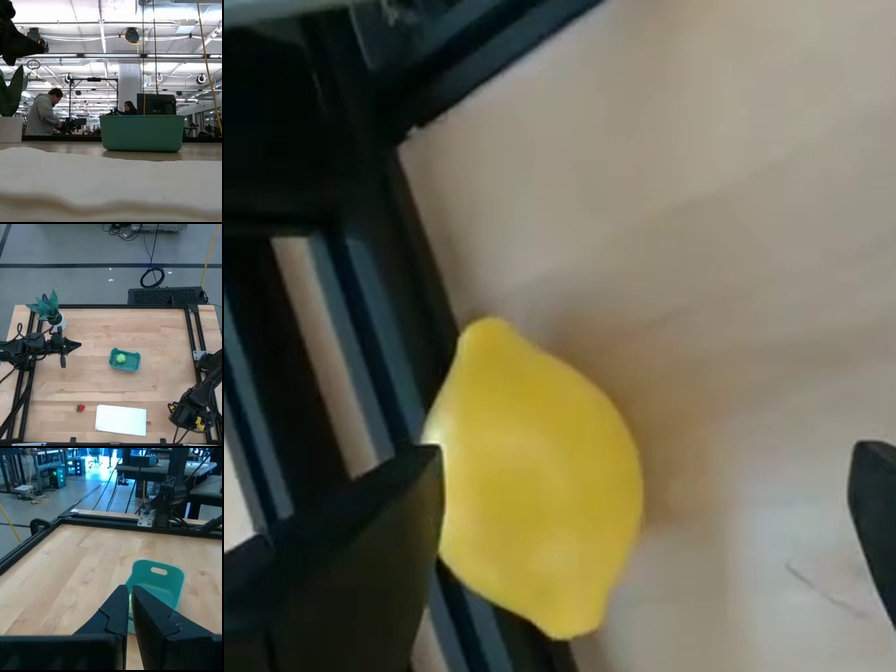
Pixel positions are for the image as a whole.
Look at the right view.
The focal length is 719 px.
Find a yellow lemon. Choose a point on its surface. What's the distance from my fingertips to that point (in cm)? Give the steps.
Where the fingertips would meet: at (646, 472), depth ≈ 10.9 cm
Yellow lemon: at (526, 508), depth ≈ 13.1 cm
Ahead = object depth - fingertip depth = 13.1 - 10.9 = 2.2 cm
Right of the fingertips ≈ -2.0 cm
Down from the fingertips ≈ 1.1 cm
Distance = √(ahead² + right² + down²) = √(2.2² + (-2.0)² + 1.1²) = 3.2 cm
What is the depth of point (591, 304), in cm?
15.7
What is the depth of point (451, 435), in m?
0.134
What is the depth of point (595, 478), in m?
0.133
